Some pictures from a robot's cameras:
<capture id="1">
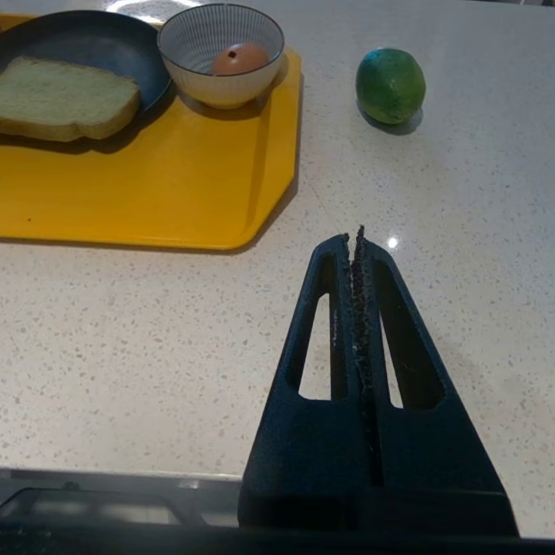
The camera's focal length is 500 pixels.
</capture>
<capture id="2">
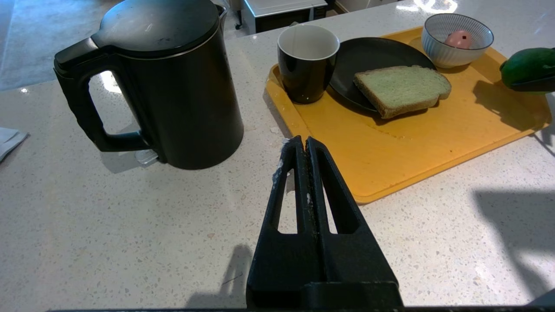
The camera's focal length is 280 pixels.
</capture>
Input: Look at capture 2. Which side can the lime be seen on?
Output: Right.
